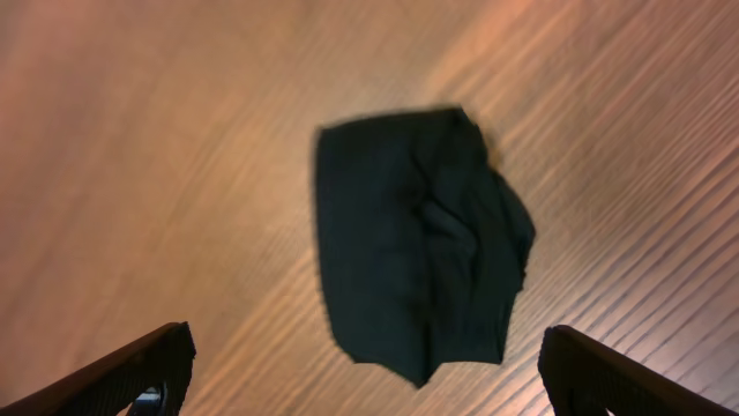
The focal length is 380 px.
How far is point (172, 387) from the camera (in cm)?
8.6
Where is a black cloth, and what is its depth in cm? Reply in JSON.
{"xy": [427, 229], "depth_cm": 26.3}
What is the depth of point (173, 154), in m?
0.323
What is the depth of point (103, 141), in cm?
34.4
